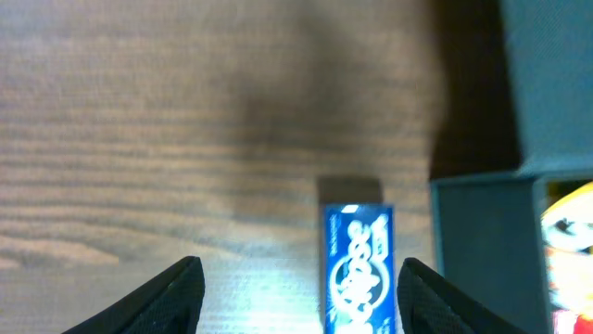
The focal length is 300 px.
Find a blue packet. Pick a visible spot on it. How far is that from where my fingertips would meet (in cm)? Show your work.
Where the fingertips would meet: pixel (295, 274), depth ≈ 9.5 cm
Blue packet: pixel (359, 223), depth ≈ 16.0 cm
Ahead = object depth − fingertip depth = 16.0 − 9.5 = 6.5 cm
Right of the fingertips ≈ 3.3 cm
Down from the fingertips ≈ -0.4 cm
Distance = √(ahead² + right² + down²) = √(6.5² + 3.3² + (-0.4)²) = 7.3 cm
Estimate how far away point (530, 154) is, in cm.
10.5
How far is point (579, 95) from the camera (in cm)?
10.5
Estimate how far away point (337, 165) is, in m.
0.18
